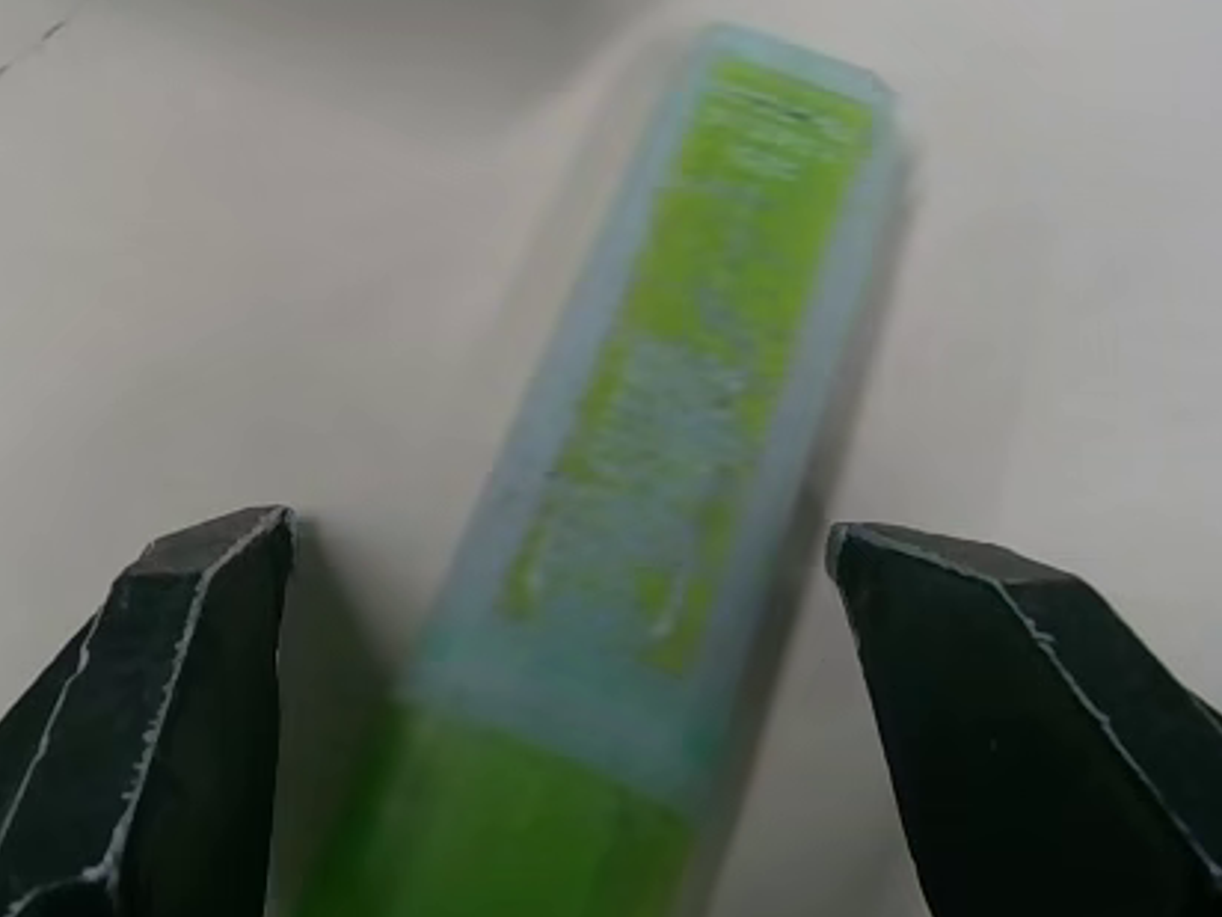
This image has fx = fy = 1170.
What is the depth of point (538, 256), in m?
0.133
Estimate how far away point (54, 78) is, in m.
0.141
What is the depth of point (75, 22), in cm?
14.5
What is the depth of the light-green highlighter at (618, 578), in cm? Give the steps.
True span ~ 3.3 cm
Endpoints: (476, 515), (779, 651)
Span in pixels = sqrt((779 - 476)**2 + (651 - 515)**2) = 332 px
Distance = focal length * true span / span in pixels = 1170 * 3.3 / 332 = 11.6 cm
